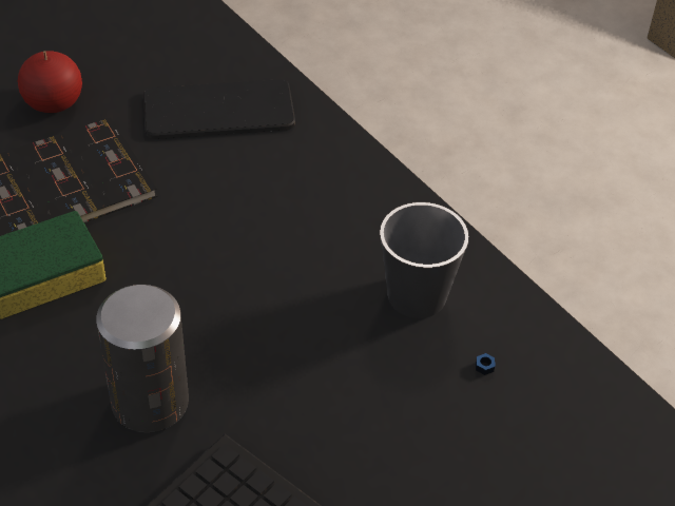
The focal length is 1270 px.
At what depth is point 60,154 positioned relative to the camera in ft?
4.200

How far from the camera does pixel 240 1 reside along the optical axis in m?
2.653

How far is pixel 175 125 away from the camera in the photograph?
131.8cm

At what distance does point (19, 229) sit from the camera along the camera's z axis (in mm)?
1210

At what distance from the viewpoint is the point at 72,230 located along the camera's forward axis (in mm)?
1179

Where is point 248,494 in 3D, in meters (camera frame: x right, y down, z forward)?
(-0.071, 0.193, 1.016)

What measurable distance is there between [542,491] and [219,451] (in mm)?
268

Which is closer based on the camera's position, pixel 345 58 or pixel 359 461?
pixel 359 461

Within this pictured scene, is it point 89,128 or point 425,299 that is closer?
point 425,299

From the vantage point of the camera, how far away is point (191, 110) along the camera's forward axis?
4.382 ft

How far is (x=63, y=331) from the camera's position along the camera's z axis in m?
1.143

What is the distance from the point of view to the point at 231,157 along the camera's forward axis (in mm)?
1301

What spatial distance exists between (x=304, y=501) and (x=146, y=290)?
211 mm

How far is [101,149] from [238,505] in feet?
1.452

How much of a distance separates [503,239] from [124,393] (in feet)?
4.201

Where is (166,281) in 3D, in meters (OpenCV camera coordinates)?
(-0.160, 0.027, 1.186)

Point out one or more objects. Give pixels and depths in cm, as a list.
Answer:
- book (52, 180): 125.5 cm
- can (143, 357): 99.3 cm
- sponge (37, 264): 115.0 cm
- cup (422, 245): 117.5 cm

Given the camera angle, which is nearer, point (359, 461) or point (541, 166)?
point (359, 461)
